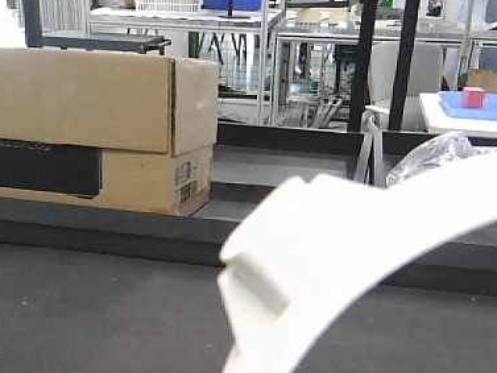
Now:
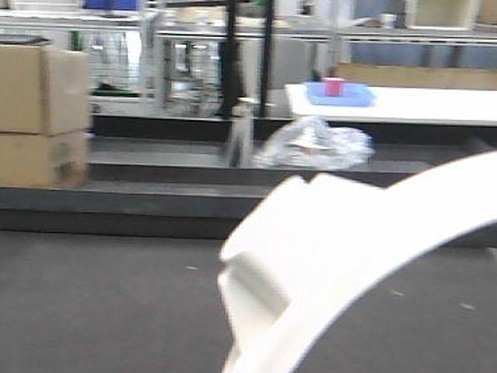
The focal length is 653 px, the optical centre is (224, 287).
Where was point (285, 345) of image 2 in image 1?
moved
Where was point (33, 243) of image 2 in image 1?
[149, 271]
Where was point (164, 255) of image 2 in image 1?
hidden
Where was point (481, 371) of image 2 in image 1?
out of view
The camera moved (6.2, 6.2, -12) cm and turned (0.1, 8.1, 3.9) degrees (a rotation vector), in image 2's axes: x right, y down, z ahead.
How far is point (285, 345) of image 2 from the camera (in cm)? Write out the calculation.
In image 1: it moved, so can't triangulate
Depth by eye ≈ 8.8 cm
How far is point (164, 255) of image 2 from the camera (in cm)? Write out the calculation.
In image 1: hidden, so can't triangulate
Depth by eye ≈ 101.3 cm
